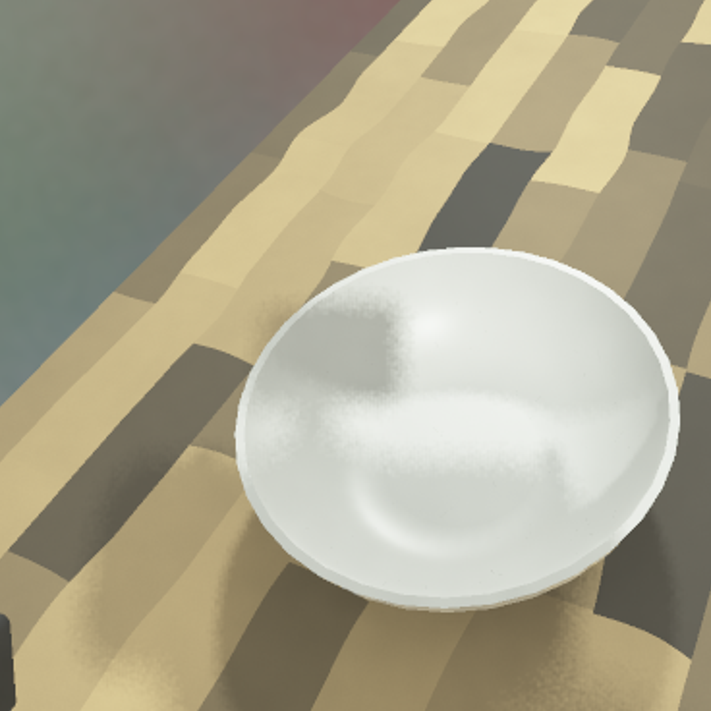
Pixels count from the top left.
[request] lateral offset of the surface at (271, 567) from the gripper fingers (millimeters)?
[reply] left by 55 mm
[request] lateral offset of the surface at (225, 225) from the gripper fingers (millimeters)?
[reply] left by 102 mm
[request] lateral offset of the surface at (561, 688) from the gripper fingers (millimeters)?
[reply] right by 37 mm
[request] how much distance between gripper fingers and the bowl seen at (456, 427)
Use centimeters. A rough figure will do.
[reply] 21 cm
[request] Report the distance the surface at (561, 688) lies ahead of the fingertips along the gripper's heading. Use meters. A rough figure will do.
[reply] 0.13 m
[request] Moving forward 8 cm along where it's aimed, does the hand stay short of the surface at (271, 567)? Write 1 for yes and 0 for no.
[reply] 1
